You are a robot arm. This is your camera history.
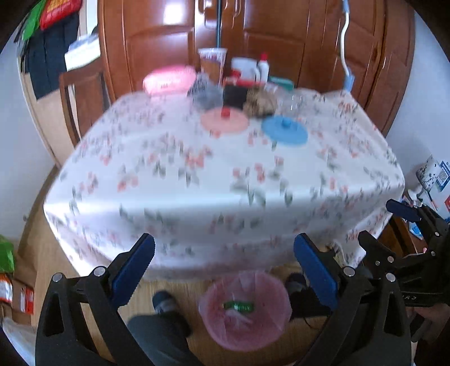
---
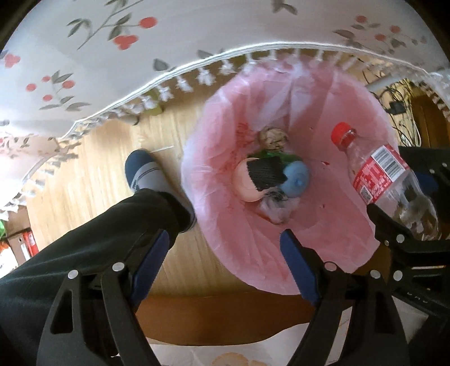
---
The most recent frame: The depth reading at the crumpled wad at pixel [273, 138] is 36 cm.
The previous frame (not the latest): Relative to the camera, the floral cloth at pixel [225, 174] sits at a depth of 23 cm.
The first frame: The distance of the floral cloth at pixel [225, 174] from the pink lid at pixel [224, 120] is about 14 cm.
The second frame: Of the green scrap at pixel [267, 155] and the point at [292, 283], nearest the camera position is the point at [292, 283].
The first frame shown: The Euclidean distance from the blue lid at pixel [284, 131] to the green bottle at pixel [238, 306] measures 72 cm.
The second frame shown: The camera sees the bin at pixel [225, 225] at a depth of 20 cm.
